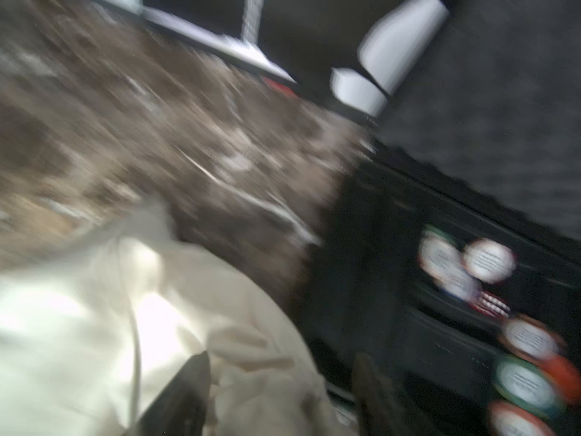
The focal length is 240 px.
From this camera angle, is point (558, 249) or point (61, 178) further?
point (558, 249)

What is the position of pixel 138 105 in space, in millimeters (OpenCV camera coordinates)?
(-159, -109, 249)

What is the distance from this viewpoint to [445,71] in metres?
0.188

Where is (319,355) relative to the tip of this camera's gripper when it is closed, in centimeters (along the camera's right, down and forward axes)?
(2.9, 5.7, 11.4)

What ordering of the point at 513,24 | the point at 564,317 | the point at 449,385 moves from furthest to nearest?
the point at 564,317 > the point at 449,385 > the point at 513,24

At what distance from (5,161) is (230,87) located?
22.2 cm

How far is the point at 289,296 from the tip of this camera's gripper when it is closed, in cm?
14.0

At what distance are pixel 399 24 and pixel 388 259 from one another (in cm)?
20.9

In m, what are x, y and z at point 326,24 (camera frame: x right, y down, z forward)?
(0.036, -0.186, 0.259)

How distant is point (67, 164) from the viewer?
0.722 ft

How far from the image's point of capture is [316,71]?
0.309 m

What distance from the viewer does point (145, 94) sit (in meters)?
0.253

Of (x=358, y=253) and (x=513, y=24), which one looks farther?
(x=358, y=253)

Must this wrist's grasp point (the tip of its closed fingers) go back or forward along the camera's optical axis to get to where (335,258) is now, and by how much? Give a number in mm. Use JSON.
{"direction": "forward", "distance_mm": 137}

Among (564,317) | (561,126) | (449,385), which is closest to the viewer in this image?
(561,126)

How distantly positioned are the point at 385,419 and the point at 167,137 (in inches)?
10.59

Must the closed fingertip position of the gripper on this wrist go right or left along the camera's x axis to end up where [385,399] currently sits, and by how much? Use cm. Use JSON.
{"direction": "right", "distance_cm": 3.0}

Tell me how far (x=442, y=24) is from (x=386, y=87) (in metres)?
0.134

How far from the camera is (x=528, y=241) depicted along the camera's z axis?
0.271m

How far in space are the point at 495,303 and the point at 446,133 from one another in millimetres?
172

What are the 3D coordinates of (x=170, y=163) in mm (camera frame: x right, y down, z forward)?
(-122, -51, 241)

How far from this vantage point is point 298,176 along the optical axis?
26.8cm

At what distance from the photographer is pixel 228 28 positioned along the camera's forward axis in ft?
0.959

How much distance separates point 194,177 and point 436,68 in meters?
0.221

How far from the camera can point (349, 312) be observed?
22.3 cm

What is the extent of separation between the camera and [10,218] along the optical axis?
20.0 cm

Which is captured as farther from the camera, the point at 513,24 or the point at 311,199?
the point at 311,199
